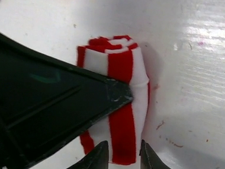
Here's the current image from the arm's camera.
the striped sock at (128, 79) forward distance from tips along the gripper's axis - 32 mm.
